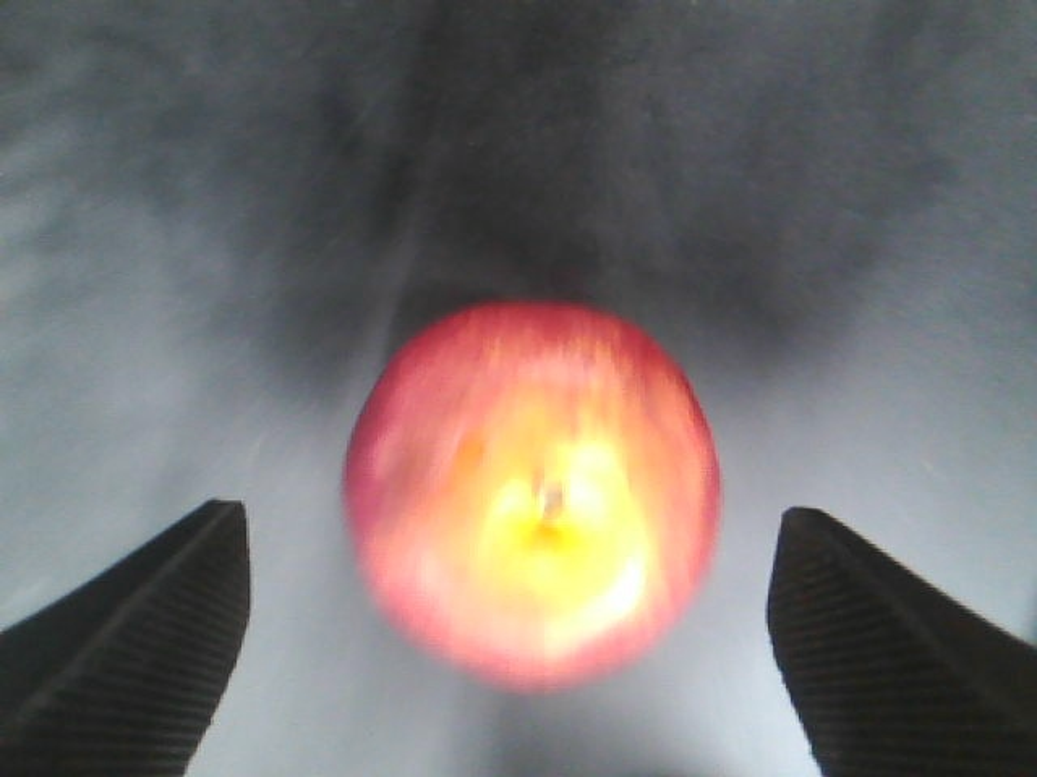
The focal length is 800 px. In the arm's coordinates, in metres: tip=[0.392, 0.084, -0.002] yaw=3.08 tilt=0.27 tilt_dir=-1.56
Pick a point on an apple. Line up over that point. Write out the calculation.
Apple: pixel (530, 476)
Going straight down, the gripper lands at: (521, 505)
Gap right in the image ≈ 0.002 m
Gap up in the image ≈ 0.006 m
Image right, in the arm's axes = (cos(yaw), sin(yaw)) = (cos(3.08), sin(3.08)) = (-0.998, 0.062)
Image up, in the arm's axes = (-sin(yaw), cos(yaw)) = (-0.062, -0.998)
Move = gap right × image right + gap up × image up = 0.002 × (-0.998, 0.062) + 0.006 × (-0.062, -0.998) = (-0.002, -0.006) m
New position = tip + move = (0.392, 0.084) + (-0.002, -0.006) = (0.390, 0.078) m
Distance to move = √((-0.002)² + (-0.006)²) = 0.006 m
Lined up before moving (within 0.02 m)? 0.006 < 0.02, so yes
